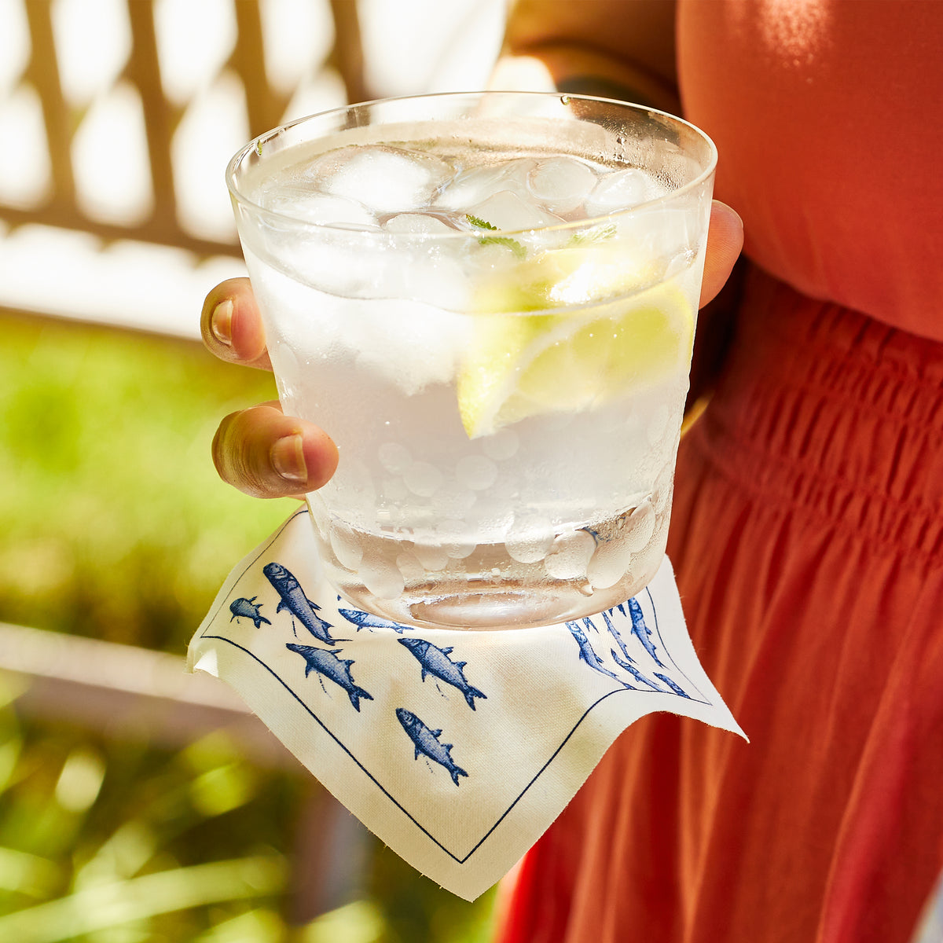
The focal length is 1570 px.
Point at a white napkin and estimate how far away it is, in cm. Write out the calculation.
Pixel: (444, 702)
Endpoints: (188, 665), (742, 732)
Span in pixels = √((742 - 188)² + (732 - 665)²) = 558 px
Actual span ≈ 11.5 cm
Distance = focal length × actual span / span in pixels = 1570 × 11.5 / 558 = 32.4 cm
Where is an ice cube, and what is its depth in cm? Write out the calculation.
Pixel: (381, 176)
Endpoints: (311, 170), (445, 180)
Span in pixels = √((445 - 311)² + (180 - 170)²) = 134 px
Actual span ≈ 2.8 cm
Distance = focal length × actual span / span in pixels = 1570 × 2.8 / 134 = 32.8 cm
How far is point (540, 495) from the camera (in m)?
0.30
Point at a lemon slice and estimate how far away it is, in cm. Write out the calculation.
Pixel: (570, 340)
Endpoints: (456, 382), (684, 297)
Span in pixels = √((684 - 456)² + (382 - 297)²) = 243 px
Actual span ≈ 4.5 cm
Distance = focal length × actual span / span in pixels = 1570 × 4.5 / 243 = 29.1 cm
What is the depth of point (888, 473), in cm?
40.4
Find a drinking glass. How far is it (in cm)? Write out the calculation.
Pixel: (484, 341)
Endpoints: (453, 96), (514, 624)
Span in pixels = √((514 - 453)² + (624 - 96)²) = 532 px
Actual span ≈ 10.3 cm
Distance = focal length × actual span / span in pixels = 1570 × 10.3 / 532 = 30.4 cm
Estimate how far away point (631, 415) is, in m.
0.30
